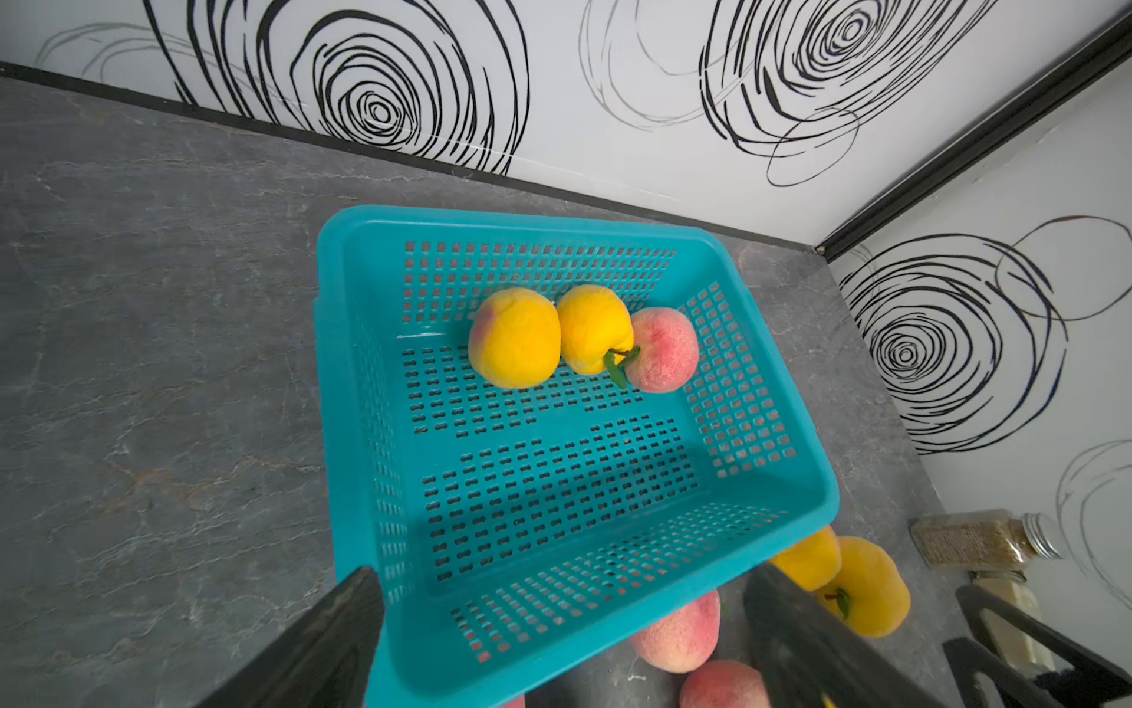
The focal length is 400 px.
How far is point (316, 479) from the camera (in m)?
0.271
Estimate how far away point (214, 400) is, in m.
0.266
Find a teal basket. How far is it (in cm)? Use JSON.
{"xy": [790, 465], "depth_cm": 34.0}
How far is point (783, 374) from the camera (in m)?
0.350
